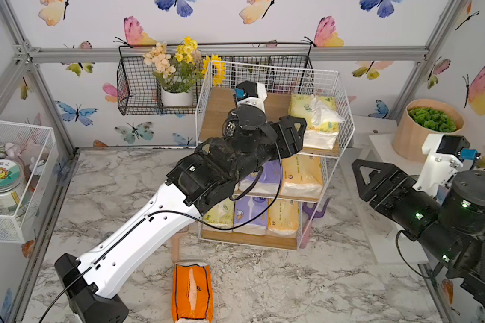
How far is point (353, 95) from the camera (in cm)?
109.0
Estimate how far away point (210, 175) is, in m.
0.472
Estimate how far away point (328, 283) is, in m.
0.906
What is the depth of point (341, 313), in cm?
85.3
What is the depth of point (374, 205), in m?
0.465
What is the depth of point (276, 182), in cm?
75.7
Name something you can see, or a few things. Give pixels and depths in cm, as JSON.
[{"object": "purple plastic scoop", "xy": [309, 212], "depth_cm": 105.8}, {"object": "artificial flowers in white pot", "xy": [178, 80], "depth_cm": 94.6}]
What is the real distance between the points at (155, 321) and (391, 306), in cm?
63.1
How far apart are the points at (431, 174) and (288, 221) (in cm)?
52.6
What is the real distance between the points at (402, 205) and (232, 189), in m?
0.243
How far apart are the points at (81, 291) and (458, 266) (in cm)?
48.0
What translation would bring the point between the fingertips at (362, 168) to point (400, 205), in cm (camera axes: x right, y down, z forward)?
1.0, 5.7, -9.5
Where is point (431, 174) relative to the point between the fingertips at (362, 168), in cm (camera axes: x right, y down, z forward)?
5.3, 1.2, -9.7
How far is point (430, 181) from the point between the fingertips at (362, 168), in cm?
11.1
